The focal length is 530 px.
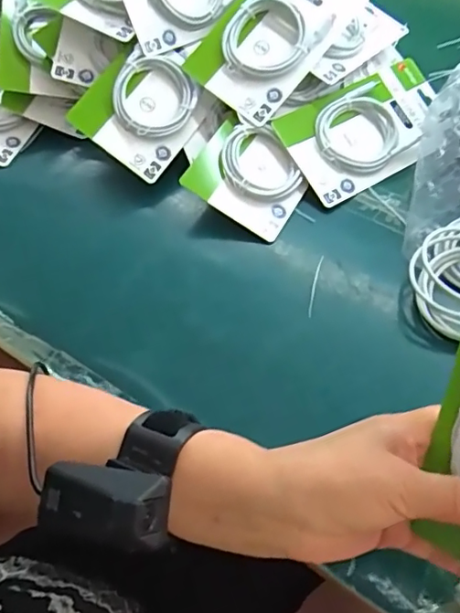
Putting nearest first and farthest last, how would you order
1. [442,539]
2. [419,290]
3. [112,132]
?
[442,539] < [419,290] < [112,132]

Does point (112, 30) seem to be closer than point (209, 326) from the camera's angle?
No

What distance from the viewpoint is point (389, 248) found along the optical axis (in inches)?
18.86

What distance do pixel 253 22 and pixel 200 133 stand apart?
0.118 m

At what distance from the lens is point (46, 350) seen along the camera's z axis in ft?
1.397

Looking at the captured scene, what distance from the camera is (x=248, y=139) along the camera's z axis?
0.508 meters

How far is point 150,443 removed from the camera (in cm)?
29.5

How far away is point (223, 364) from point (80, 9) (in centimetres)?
36.6

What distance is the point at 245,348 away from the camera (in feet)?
1.404

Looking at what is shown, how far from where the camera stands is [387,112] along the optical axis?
524mm

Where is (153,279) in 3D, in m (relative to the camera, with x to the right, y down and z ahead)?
(-0.067, -0.024, 0.467)

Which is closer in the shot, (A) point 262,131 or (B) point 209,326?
(B) point 209,326

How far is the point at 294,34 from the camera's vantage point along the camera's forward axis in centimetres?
50.1

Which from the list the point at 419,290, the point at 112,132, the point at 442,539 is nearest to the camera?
the point at 442,539

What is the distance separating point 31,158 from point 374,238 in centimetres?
35.9

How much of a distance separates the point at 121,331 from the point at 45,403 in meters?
0.128

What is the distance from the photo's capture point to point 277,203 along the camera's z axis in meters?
0.492

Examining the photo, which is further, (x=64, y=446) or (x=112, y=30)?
(x=112, y=30)

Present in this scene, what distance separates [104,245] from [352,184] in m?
0.241

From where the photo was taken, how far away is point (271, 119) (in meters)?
0.509

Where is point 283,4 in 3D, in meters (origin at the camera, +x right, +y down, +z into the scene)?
(0.050, -0.287, 0.499)

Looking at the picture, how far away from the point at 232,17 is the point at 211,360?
1.117 ft

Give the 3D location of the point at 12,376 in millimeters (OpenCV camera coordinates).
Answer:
(-138, 44, 338)
